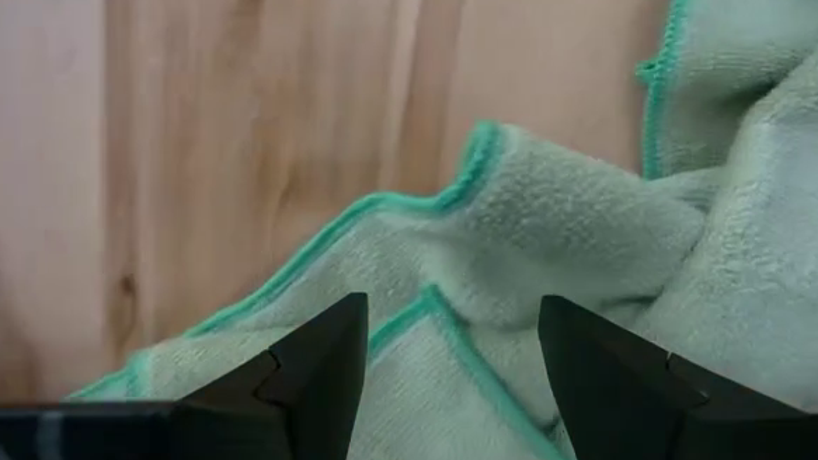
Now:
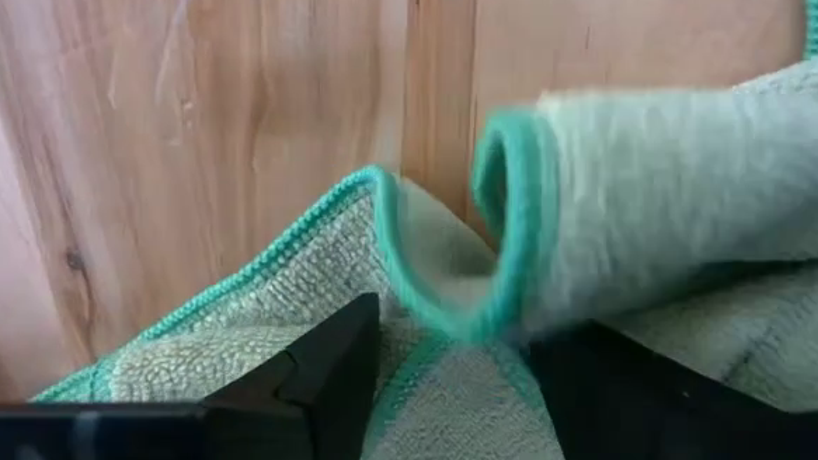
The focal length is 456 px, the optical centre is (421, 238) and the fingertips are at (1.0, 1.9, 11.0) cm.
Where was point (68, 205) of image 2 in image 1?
[135, 239]
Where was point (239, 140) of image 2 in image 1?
[272, 206]
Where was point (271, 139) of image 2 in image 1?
[295, 209]
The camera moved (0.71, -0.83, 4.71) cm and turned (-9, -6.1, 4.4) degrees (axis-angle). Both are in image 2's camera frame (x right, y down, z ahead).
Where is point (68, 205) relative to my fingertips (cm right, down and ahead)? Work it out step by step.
In image 1: (135, 239)
Lens distortion: small
Corrected for the turn = (135, 239) rotated by (9, 6.1, -4.4) degrees = (195, 188)
Disparity in x = 195 - 68 = 127 px
Pixels from centre = 195 - 421 = -226 px
Depth = (focal length · move right - pixels from centre · move ahead) / disparity = (456 · 0.71 - (-226) · 4.71) / 127 = (323.76 - (-1064.46)) / 127 = 1388.22 / 127 = 10.9 cm
Right of the camera ≈ -8.6 cm
Down from the camera ≈ -0.8 cm
From the fingertips = (right, down, depth) - fingertips = (-8.6, -0.8, 10.9) - (1.0, 1.9, 11.0) = (-9.6, -2.7, -0.1) cm
Would closing now pinch that exact spot? no
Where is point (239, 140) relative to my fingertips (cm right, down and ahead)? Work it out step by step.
In image 1: (272, 206)
Lens distortion: small
Corrected for the turn = (272, 206) rotated by (9, 6.1, -4.4) degrees = (317, 144)
Disparity in x = 317 - 239 = 78 px
Pixels from centre = 317 - 421 = -104 px
Depth = (focal length · move right - pixels from centre · move ahead) / disparity = (456 · 0.71 - (-104) · 4.71) / 78 = (323.76 - (-489.84)) / 78 = 813.6 / 78 = 10.4 cm
Right of the camera = (x - centre x) · depth / focal length = (239 - 421) · 10.4 / 456 = -4.2 cm
Down from the camera = (y - centre y) · depth / focal length = (140 - 238) · 10.4 / 456 = -2.2 cm
From the fingertips = (right, down, depth) - fingertips = (-4.2, -2.2, 10.4) - (1.0, 1.9, 11.0) = (-5.2, -4.1, -0.6) cm
Would closing now pinch that exact spot? no
